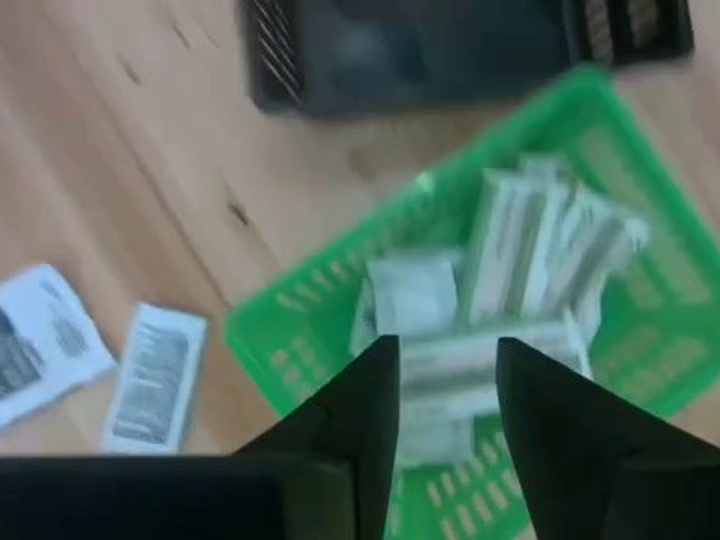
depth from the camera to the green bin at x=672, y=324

0.187 m

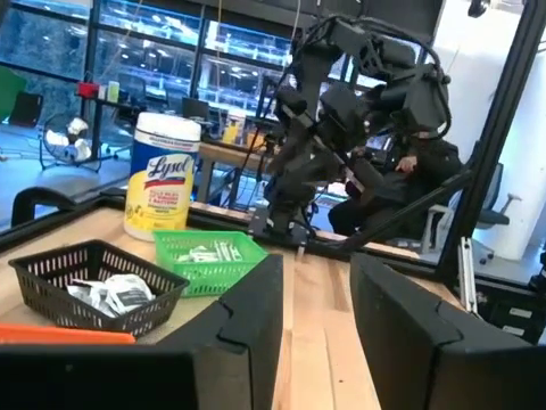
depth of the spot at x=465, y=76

3.918 m

